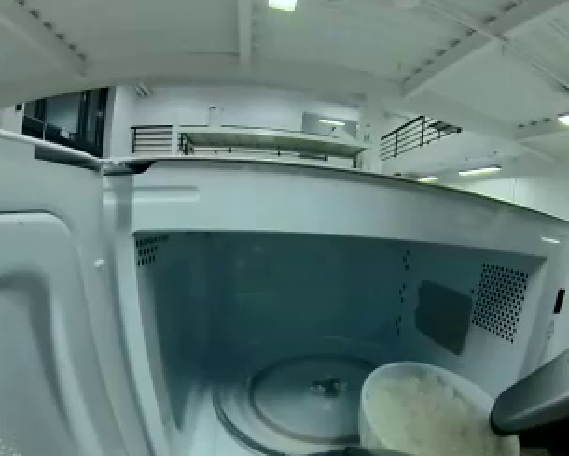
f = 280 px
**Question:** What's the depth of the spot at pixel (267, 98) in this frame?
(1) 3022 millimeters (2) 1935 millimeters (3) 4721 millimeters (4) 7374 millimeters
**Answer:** 3

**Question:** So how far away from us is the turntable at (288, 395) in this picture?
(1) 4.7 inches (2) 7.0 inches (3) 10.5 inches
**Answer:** 3

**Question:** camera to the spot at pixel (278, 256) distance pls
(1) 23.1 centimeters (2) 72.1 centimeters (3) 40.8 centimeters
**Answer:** 3

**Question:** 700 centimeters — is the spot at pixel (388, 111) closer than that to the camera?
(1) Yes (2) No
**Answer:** 1

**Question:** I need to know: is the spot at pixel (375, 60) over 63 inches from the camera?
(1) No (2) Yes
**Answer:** 2

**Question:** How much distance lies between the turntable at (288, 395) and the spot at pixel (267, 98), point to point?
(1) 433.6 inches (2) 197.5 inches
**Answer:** 2

